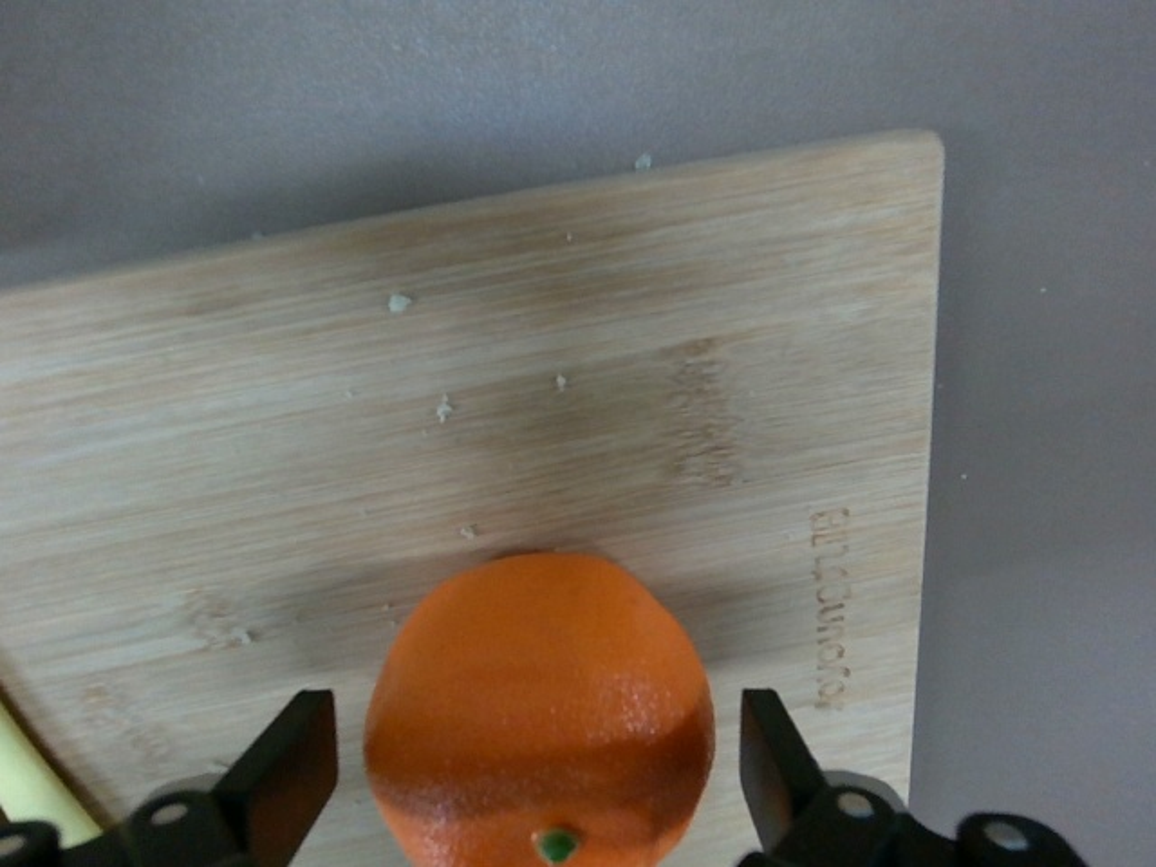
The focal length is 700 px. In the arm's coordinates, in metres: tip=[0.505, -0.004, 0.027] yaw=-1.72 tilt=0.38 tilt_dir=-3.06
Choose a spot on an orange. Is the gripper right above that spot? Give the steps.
Orange: at (539, 707)
Spot straight below the gripper: (537, 652)
Gap right in the picture: about 0.000 m
Gap up in the picture: about 0.028 m, after correcting for the viewing angle (in raw pixels, the point is below the landing spot)
Picture right, in the arm's axes = (cos(yaw), sin(yaw)) = (cos(-1.72), sin(-1.72)) = (-0.149, -0.989)
Picture up, in the arm's axes = (-sin(yaw), cos(yaw)) = (0.989, -0.149)
Move = gap right * picture right + gap up * picture up = 0.000 * (-0.149, -0.989) + 0.028 * (0.989, -0.149) = (0.028, -0.004) m
Goal = tip + move = (0.505, -0.004) + (0.028, -0.004) = (0.533, -0.008) m
Distance to move = sqrt(0.028^2 + (-0.004)^2) = 0.028 m
Lined up (within 0.02 m)? 0.028 >= 0.02, so no
